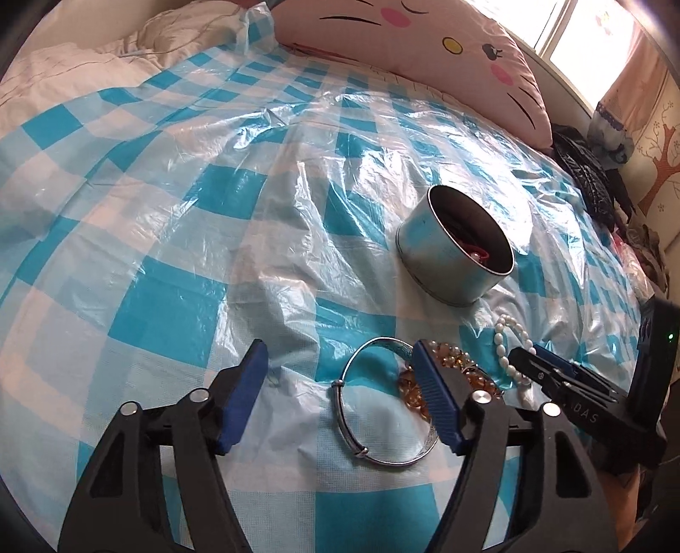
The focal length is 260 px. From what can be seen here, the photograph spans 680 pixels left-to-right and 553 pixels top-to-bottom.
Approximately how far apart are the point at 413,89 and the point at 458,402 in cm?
82.4

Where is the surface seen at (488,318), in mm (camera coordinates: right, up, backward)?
(132, -36, -201)

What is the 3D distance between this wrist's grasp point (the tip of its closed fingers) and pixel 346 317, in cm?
2.5

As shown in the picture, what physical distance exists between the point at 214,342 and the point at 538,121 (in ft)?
3.617

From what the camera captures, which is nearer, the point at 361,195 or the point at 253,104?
the point at 361,195

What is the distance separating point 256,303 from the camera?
13.9 centimetres

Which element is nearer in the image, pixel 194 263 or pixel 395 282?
pixel 194 263

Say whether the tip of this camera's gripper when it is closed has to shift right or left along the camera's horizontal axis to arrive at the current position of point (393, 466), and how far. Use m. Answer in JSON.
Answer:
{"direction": "right", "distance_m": 0.025}

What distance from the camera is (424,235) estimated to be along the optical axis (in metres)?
0.184

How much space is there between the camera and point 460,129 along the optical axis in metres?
0.514

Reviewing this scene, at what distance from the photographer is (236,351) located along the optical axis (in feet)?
0.393

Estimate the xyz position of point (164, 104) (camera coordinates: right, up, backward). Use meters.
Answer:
(-0.205, 0.204, -0.206)

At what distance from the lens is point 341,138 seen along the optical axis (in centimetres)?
27.2

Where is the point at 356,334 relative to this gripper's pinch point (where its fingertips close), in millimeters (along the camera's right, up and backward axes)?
(11, 2, -17)

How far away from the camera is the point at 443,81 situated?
1.996 ft

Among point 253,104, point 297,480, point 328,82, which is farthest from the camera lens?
point 328,82

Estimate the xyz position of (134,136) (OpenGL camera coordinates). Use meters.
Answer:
(-0.177, 0.122, -0.151)

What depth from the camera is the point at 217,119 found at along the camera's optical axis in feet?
0.728

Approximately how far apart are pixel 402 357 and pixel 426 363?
0.059m

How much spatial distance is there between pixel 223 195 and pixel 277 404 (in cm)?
15.6

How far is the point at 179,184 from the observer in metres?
0.164

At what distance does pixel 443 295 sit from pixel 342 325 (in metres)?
0.094

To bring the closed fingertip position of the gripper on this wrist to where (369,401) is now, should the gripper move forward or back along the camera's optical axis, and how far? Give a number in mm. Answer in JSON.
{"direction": "back", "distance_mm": 18}

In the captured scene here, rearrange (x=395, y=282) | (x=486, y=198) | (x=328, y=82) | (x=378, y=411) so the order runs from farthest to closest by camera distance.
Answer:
1. (x=328, y=82)
2. (x=486, y=198)
3. (x=395, y=282)
4. (x=378, y=411)

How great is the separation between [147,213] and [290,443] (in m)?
0.160

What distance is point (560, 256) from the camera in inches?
10.60

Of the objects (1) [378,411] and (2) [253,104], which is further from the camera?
(2) [253,104]
